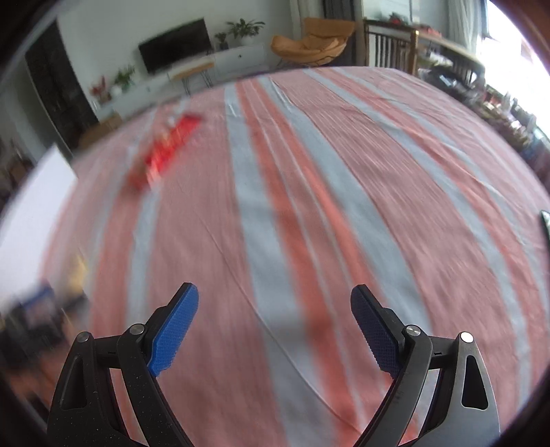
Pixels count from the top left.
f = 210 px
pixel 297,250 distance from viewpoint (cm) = 14.7
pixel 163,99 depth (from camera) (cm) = 206.0
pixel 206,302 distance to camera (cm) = 13.3
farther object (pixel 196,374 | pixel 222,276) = pixel 222,276
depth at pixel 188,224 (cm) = 17.6
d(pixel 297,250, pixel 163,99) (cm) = 287.2
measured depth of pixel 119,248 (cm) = 17.4
